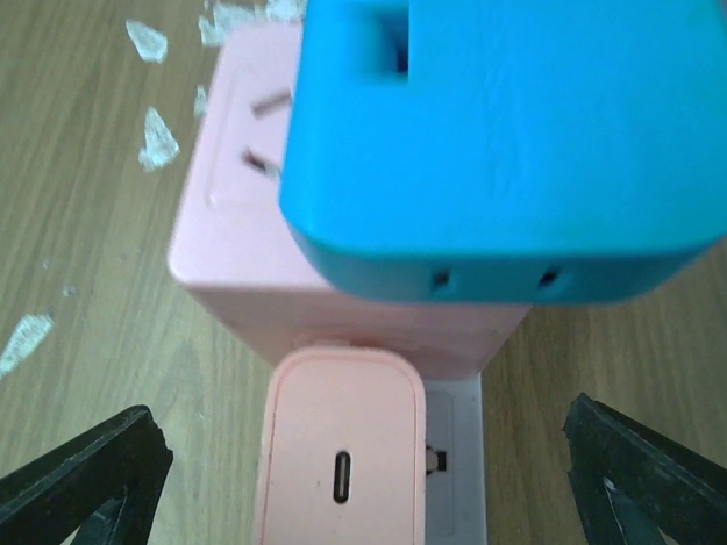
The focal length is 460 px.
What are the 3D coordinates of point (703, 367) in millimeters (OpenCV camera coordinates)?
(108, 30, 143)

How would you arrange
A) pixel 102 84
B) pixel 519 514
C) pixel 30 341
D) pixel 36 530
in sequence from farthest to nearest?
pixel 102 84, pixel 30 341, pixel 519 514, pixel 36 530

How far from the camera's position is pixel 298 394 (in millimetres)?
78

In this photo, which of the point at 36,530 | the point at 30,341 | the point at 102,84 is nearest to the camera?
the point at 36,530

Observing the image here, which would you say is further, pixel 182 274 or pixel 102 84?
pixel 102 84

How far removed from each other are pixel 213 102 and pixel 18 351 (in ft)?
0.48

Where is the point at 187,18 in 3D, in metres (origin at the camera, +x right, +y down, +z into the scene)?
(-0.089, -0.130, 0.230)

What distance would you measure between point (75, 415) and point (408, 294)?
0.505 ft

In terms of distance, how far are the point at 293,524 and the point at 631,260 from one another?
62mm

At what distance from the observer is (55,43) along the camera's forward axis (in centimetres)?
23.3

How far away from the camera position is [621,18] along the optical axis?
0.06 meters

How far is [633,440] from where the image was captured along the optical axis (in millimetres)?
72

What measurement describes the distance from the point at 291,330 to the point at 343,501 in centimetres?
3.2

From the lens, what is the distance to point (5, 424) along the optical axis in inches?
6.29

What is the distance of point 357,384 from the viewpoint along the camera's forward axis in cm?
7.9

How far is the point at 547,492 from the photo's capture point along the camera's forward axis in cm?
13.5

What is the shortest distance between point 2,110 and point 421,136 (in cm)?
25.3

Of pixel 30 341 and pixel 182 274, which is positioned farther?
pixel 30 341

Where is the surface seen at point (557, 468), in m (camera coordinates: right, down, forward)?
(0.059, 0.060, 0.136)

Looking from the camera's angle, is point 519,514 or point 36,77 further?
point 36,77

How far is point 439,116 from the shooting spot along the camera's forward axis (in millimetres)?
55

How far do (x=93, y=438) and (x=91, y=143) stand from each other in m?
0.17

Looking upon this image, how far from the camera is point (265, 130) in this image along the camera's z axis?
80mm
